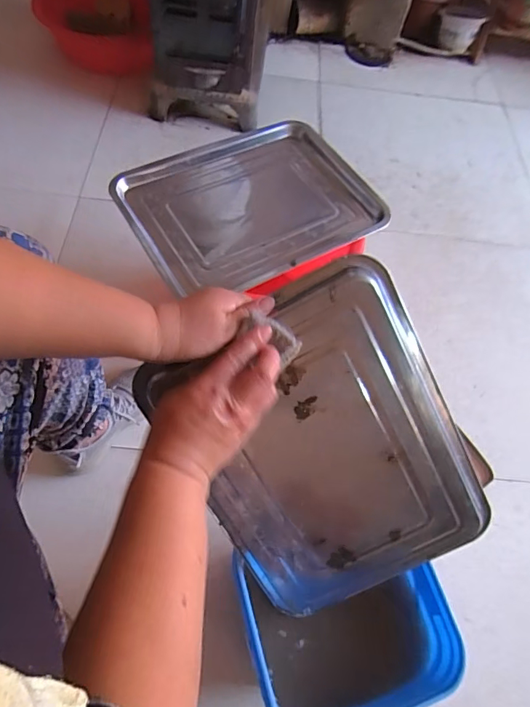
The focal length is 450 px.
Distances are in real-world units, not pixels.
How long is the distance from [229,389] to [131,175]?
1.582ft

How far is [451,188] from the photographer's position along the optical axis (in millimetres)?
1201

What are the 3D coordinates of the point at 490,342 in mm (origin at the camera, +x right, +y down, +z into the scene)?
(504, -27, 1026)

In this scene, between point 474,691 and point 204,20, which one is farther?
point 204,20

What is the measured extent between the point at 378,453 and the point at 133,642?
0.301 metres

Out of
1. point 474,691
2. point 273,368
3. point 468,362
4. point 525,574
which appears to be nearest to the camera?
point 273,368

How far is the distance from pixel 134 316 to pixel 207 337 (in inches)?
2.66

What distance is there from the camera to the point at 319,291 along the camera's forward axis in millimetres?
429

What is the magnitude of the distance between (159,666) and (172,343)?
0.235 metres

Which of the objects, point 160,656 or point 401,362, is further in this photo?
point 401,362

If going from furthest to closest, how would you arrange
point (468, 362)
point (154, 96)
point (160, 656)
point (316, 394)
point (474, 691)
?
1. point (154, 96)
2. point (468, 362)
3. point (474, 691)
4. point (316, 394)
5. point (160, 656)

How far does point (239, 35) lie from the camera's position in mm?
1029

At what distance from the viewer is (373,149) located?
129.6 centimetres

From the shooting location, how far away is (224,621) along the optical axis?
720mm

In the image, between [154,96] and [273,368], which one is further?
[154,96]

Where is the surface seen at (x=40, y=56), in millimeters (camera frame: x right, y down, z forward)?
(-668, -884, 1301)

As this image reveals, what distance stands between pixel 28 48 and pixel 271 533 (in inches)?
60.57

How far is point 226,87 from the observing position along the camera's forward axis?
1.143m

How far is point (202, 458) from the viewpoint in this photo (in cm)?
38.2

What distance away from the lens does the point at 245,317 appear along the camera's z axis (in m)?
0.418

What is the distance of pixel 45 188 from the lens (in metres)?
1.081

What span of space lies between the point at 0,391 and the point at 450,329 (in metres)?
0.913

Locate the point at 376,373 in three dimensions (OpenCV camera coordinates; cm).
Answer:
(10.9, 1.9, 44.8)
